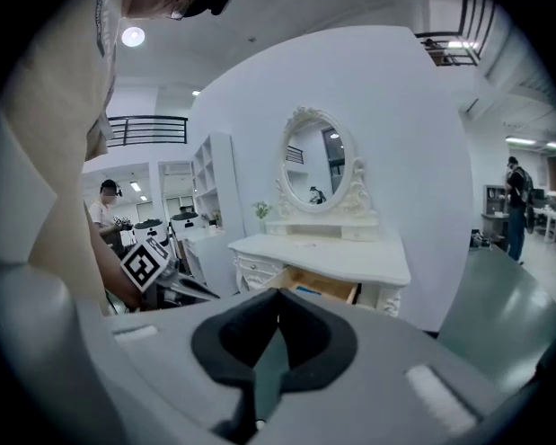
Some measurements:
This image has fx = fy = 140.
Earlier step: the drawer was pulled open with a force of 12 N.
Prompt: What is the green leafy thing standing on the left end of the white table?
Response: A small potted plant

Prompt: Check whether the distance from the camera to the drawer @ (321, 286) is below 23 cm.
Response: No

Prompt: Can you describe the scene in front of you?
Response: I see a bright indoor space with a white vanity table against a pale curved wall, with an ornate oval mirror on top and a wooden drawer pulled open. A dark gripper is in the foreground, and someone is close by on the left next to a device with a black and white square marker. Other people are further back on both sides of the room.

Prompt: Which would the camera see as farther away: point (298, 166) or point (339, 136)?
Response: point (298, 166)

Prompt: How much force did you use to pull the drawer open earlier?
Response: 12 N

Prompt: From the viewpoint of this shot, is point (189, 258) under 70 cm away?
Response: No

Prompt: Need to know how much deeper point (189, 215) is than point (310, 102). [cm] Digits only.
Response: 165.8

